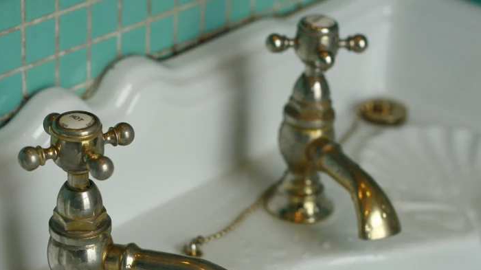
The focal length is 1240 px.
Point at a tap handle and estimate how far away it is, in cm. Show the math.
Pixel: (77, 143)
Edges: (19, 152), (133, 137)
Size in the image = √((133 − 19)² + (152 − 137)²) = 115 px
Actual size ≈ 6.6 cm
Distance from the camera = focal length × actual size / size in the image = 1240 × 6.6 / 115 = 71.2 cm
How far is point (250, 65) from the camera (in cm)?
93.6
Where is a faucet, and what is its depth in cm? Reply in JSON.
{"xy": [98, 249], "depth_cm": 75.0}
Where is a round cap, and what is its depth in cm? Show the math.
Pixel: (75, 124)
Edges: (51, 126), (101, 123)
Size in the image = √((101 − 51)² + (126 − 123)²) = 50 px
Actual size ≈ 2.9 cm
Distance from the camera = focal length × actual size / size in the image = 1240 × 2.9 / 50 = 71.9 cm
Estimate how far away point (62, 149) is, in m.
0.719
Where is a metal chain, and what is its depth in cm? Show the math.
Pixel: (247, 211)
Edges: (187, 255), (359, 121)
Size in the image = √((359 − 187)² + (255 − 121)²) = 218 px
Actual size ≈ 15.3 cm
Distance from the camera = focal length × actual size / size in the image = 1240 × 15.3 / 218 = 87.0 cm
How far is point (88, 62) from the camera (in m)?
0.854
